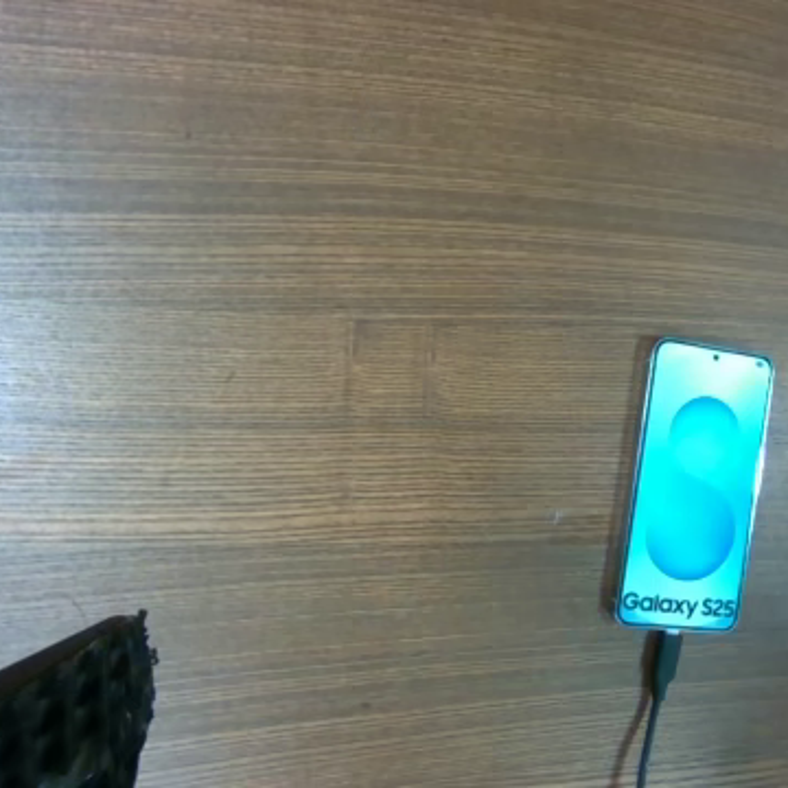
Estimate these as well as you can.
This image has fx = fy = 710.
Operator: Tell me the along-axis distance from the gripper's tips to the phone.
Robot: Along the gripper's pointing direction, the phone lies ahead of the fingertips by 24.0 cm.
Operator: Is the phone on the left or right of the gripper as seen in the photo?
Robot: In the photo, the phone is found to the right of the gripper.
